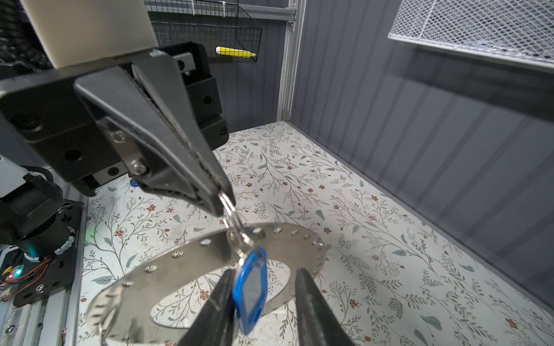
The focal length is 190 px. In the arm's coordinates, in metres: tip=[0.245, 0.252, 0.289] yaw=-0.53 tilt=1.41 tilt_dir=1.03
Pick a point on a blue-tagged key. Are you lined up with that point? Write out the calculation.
Blue-tagged key: at (251, 286)
Going straight down, the gripper lands at: (264, 279)
Error right in the image ≈ -0.007 m
Error up in the image ≈ -0.009 m
Image right, in the arm's axes = (cos(yaw), sin(yaw)) = (cos(-0.53), sin(-0.53)) = (0.863, -0.506)
Image up, in the arm's axes = (-sin(yaw), cos(yaw)) = (0.506, 0.863)
Move = error right · image right + error up · image up = -0.007 · (0.863, -0.506) + (-0.009) · (0.506, 0.863) = (-0.011, -0.004) m
Goal = tip + move = (0.245, 0.252) + (-0.011, -0.004) = (0.234, 0.248) m
Length of the move = √((-0.011)² + (-0.004)²) = 0.012 m
Lined up (within 0.02 m)? 0.012 < 0.02, so yes
